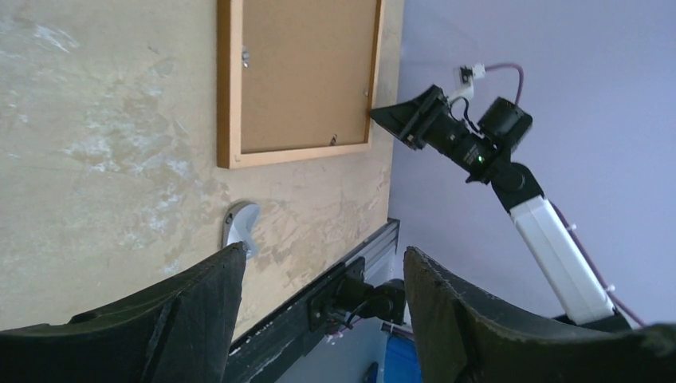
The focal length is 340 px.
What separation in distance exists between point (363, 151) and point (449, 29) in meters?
0.336

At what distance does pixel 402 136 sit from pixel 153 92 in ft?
1.231

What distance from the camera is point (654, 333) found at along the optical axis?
0.113 feet

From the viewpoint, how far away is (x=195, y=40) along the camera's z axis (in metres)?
0.318

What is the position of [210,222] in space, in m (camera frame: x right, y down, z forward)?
(-0.145, 0.030, 0.374)

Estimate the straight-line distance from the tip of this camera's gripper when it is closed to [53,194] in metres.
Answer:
0.225

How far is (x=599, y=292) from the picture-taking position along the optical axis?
0.455 metres

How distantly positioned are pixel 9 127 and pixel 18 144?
0.038 ft

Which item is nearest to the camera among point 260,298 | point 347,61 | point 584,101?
point 260,298

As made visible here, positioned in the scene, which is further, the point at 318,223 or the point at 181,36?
the point at 318,223

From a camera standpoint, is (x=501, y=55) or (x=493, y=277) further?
(x=493, y=277)

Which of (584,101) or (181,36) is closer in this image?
(181,36)

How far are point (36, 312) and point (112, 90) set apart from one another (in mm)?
175

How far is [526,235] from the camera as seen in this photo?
19.53 inches

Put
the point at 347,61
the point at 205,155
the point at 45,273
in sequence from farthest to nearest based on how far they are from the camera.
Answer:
1. the point at 347,61
2. the point at 205,155
3. the point at 45,273

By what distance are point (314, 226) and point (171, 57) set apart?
32.6 centimetres

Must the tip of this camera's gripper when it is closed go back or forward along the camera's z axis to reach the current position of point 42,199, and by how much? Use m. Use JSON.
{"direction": "forward", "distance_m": 0.092}

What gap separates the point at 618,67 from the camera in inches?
23.90

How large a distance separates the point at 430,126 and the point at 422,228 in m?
0.380

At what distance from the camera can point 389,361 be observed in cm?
101.6

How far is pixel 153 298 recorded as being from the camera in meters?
0.085

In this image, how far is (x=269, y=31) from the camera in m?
0.394

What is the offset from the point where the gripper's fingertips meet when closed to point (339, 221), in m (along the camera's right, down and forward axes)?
(0.002, 0.025, 0.484)

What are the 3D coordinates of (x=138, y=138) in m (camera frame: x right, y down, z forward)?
(-0.175, -0.048, 0.289)

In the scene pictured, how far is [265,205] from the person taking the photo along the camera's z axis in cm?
44.5

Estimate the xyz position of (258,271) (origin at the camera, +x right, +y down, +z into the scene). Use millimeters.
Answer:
(-114, 103, 459)

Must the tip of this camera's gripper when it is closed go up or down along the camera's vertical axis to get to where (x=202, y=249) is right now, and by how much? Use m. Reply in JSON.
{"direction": "down", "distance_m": 0.035}
